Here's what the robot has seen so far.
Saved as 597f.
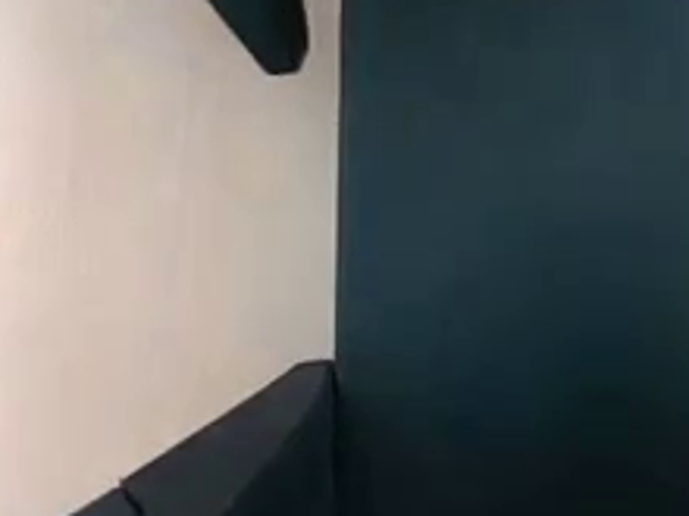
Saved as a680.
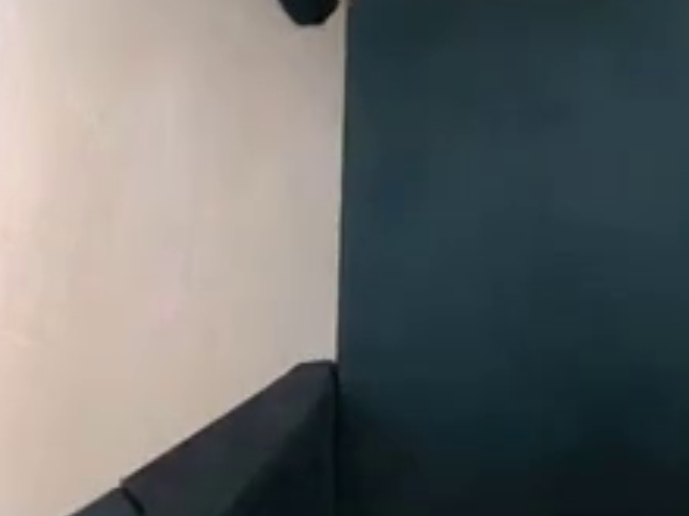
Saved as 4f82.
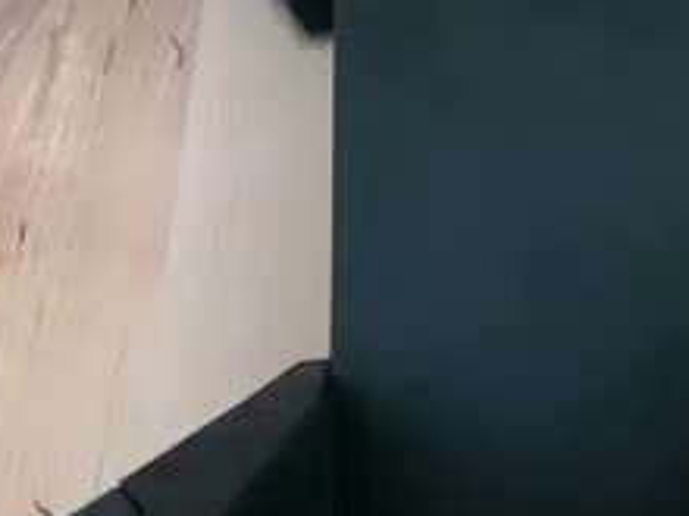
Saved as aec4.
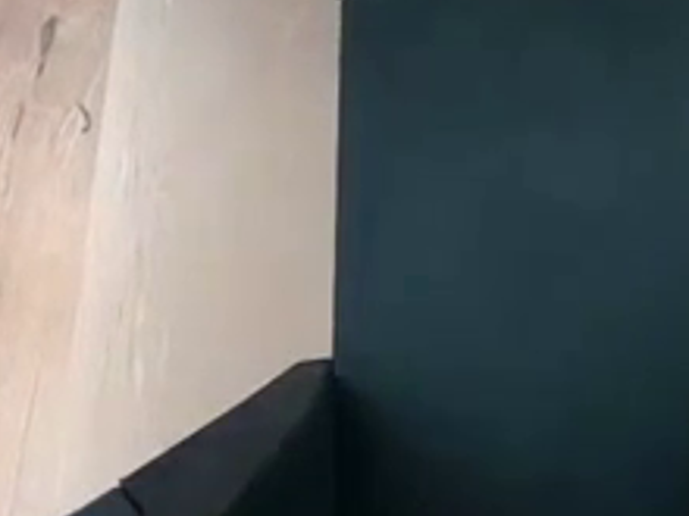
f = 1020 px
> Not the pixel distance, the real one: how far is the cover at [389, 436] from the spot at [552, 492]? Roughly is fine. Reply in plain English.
Roughly 17 millimetres.
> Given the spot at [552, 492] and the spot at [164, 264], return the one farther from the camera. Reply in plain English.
The spot at [164, 264] is the more distant one.
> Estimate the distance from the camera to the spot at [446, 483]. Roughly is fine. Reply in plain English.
That's 97 millimetres.
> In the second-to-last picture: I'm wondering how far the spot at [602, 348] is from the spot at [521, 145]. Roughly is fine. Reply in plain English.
20 millimetres or so.
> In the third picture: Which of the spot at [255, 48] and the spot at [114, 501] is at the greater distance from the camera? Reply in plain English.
The spot at [255, 48], by depth.
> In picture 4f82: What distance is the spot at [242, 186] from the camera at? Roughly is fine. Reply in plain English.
Depth: 160 millimetres.
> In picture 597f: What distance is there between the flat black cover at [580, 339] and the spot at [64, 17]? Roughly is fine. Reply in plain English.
Around 102 millimetres, point to point.
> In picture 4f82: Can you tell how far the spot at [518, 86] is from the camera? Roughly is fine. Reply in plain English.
95 millimetres.
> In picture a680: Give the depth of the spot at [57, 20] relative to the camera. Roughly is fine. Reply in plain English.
Around 167 millimetres.
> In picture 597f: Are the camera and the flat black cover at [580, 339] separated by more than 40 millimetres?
Yes
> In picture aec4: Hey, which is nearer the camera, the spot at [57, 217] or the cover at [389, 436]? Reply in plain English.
The cover at [389, 436] is closer to the camera.
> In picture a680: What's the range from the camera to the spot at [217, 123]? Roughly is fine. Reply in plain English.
The camera is 159 millimetres from the spot at [217, 123].
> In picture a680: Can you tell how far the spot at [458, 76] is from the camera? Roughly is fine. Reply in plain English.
102 millimetres.
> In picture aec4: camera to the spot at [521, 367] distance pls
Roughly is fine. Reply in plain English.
Roughly 96 millimetres.
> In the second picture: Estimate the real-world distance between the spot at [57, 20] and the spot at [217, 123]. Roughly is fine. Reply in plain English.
Estimated: 32 millimetres.
